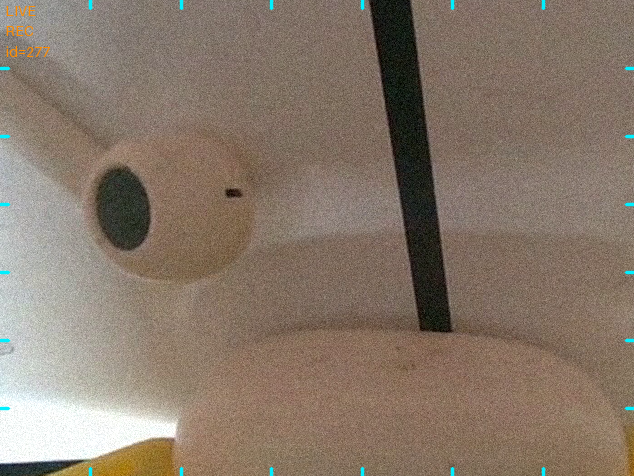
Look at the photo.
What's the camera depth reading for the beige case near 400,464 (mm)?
77
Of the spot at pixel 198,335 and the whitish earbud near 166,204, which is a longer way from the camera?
spot at pixel 198,335
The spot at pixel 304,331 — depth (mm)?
91
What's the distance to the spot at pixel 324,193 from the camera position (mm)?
80
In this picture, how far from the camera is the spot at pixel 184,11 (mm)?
70
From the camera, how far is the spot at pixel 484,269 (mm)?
84
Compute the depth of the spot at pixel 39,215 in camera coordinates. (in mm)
87
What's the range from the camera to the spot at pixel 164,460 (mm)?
89
